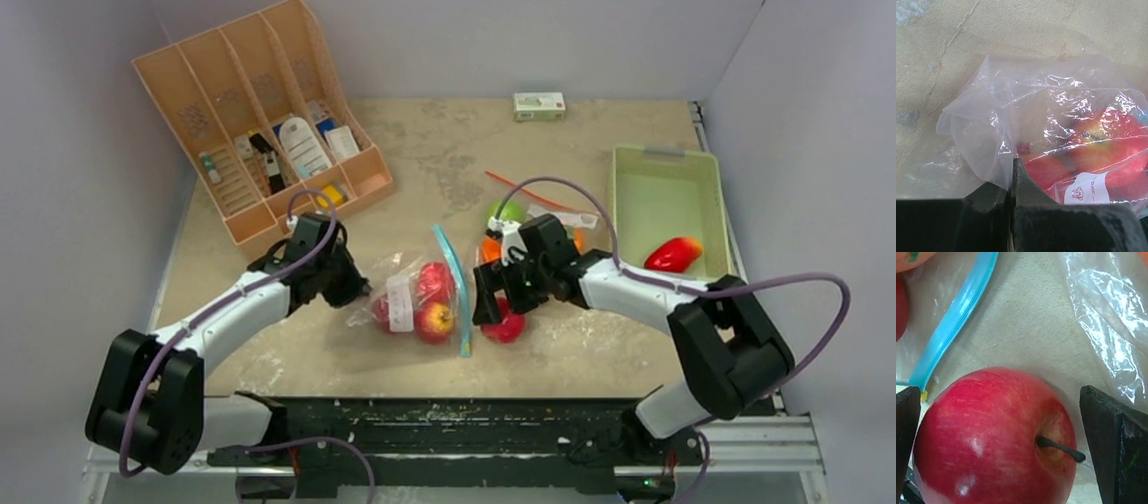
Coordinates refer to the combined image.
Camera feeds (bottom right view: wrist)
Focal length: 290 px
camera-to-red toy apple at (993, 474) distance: 4.1 inches
